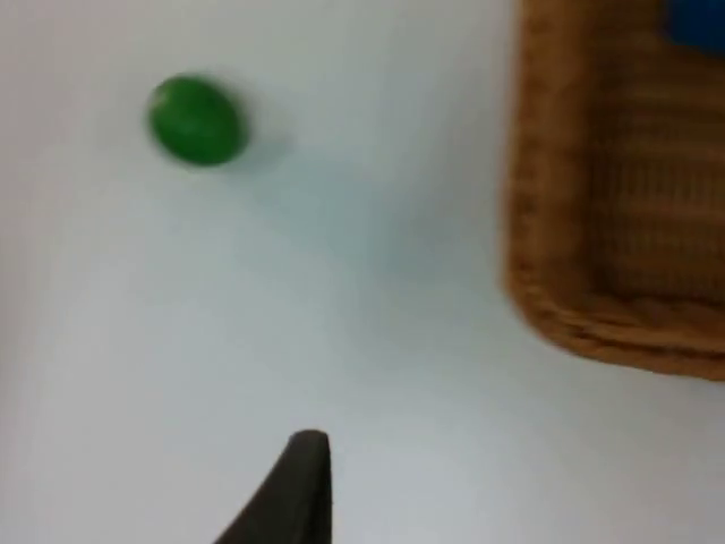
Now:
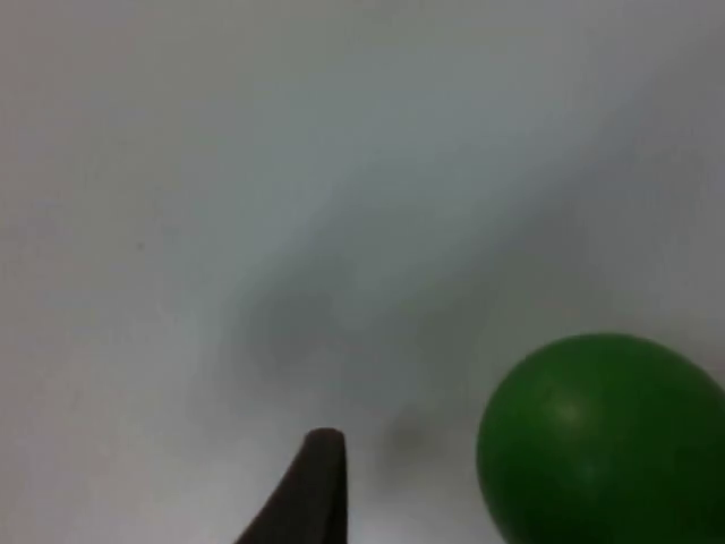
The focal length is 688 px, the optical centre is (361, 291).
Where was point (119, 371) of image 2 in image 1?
[42, 175]
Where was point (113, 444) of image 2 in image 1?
[48, 203]
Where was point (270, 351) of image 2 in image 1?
[93, 148]
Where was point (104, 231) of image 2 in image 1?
[24, 127]
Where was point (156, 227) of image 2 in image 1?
[41, 119]
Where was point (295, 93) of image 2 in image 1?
[75, 55]
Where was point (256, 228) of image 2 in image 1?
[75, 106]
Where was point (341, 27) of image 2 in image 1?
[84, 28]
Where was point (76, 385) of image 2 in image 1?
[29, 186]
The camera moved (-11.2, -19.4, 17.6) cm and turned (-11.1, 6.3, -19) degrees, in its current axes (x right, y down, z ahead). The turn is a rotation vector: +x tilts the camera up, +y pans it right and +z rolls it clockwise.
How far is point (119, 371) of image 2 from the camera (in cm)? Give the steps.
Match in image 1: (42, 175)
Lens distortion: small
Corrected for the turn = (42, 175) rotated by (11.1, -6.3, 19) degrees = (6, -105)
Parallax in y = -105 - 371 = -476 px
Pixels from centre = -105 - 291 = -396 px
Depth = (focal length × move down - pixels from centre × move ahead) / parallax = (688 × (-19.4) - (-396) × 17.6) / (-476) = (-13347.2 - (-6969.6)) / (-476) = -6377.6 / (-476) = 13.4 cm
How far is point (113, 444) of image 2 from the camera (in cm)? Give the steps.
Match in image 1: (48, 203)
Lens distortion: small
Corrected for the turn = (48, 203) rotated by (11.1, -6.3, 19) degrees = (5, -70)
Parallax in y = -70 - 444 = -514 px
Pixels from centre = -70 - 291 = -361 px
Depth = (focal length × move down - pixels from centre × move ahead) / parallax = (688 × (-19.4) - (-361) × 17.6) / (-514) = (-13347.2 - (-6353.6)) / (-514) = -6993.6 / (-514) = 13.6 cm
